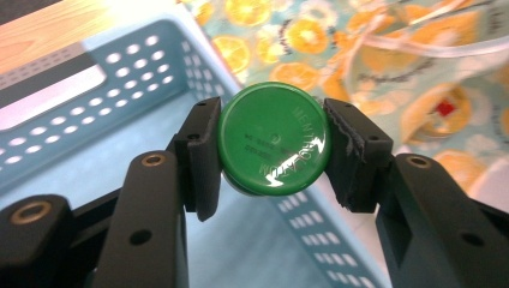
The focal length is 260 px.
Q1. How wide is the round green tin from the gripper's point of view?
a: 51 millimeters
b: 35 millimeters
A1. b

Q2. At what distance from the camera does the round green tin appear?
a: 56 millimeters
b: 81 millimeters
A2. b

